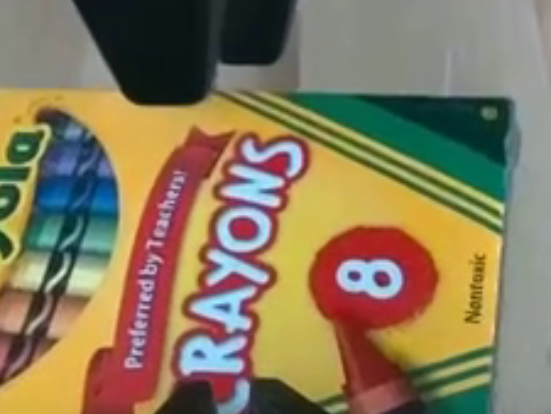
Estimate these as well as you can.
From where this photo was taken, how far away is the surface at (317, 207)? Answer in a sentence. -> The camera is separated from the surface at (317, 207) by 12.5 centimetres.
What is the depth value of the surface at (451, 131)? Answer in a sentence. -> Relative to the camera, the surface at (451, 131) sits at a depth of 13.0 centimetres.
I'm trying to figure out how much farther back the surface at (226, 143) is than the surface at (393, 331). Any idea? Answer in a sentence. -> The camera's distance to the surface at (226, 143) is greater than its distance to the surface at (393, 331) by 2.3 centimetres.
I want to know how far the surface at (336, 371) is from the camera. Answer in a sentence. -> Seen from the camera, the surface at (336, 371) lies at a depth of 11.0 centimetres.
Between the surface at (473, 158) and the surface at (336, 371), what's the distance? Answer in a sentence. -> As the crow flies, the surface at (473, 158) to the surface at (336, 371) is 4.0 centimetres.
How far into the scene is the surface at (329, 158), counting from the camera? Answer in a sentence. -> The depth of the surface at (329, 158) is 13.0 centimetres.
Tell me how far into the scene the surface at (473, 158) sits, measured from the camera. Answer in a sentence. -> The z-distance from the camera to the surface at (473, 158) is 12.6 centimetres.
